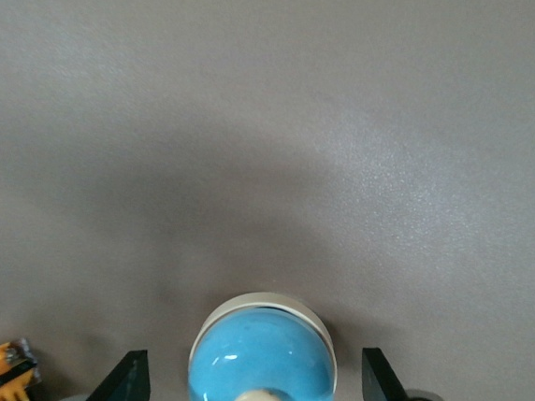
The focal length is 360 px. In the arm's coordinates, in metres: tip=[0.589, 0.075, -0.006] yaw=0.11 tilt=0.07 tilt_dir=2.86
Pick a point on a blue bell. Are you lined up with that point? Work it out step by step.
Blue bell: pixel (259, 348)
Where the gripper would land: (255, 355)
Gap right in the picture ≈ 0.005 m
Gap up in the picture ≈ 0.018 m
Picture right, in the arm's axes = (cos(yaw), sin(yaw)) = (cos(0.11), sin(0.11)) = (0.994, 0.110)
Picture up, in the arm's axes = (-sin(yaw), cos(yaw)) = (-0.110, 0.994)
Move = gap right × picture right + gap up × picture up = 0.005 × (0.994, 0.110) + 0.018 × (-0.110, 0.994) = (0.003, 0.018) m
Target = tip + move = (0.589, 0.075) + (0.003, 0.018) = (0.592, 0.093) m
Distance to move = √(0.003² + 0.018²) = 0.018 m
Lined up (within 0.02 m)? 0.018 < 0.02, so yes
